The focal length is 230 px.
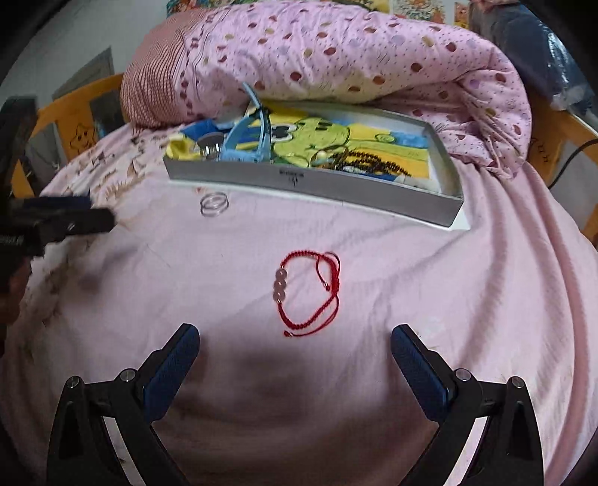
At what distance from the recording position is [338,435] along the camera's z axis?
89mm

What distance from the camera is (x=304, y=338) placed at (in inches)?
4.98

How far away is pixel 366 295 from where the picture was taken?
0.143 meters

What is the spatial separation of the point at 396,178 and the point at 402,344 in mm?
138

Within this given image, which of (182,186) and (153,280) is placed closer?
(153,280)

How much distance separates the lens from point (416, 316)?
130 millimetres

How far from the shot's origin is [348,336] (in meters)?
0.126

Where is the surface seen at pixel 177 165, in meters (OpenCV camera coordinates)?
(-0.145, -0.116, 0.238)

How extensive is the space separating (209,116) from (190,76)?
10.3cm

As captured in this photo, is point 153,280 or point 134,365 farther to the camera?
point 153,280

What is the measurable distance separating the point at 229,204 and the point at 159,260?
0.087 meters

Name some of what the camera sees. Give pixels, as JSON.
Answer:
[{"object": "red bracelet", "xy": [308, 294]}]

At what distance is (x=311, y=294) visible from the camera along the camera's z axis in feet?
0.479

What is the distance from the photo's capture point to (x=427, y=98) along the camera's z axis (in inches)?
11.50

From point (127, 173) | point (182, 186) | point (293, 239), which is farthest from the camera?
point (127, 173)

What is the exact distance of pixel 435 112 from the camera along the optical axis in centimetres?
30.0

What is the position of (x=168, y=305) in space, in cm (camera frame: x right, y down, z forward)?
(-8.8, 3.2, 14.0)

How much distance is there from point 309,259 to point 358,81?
0.308 meters
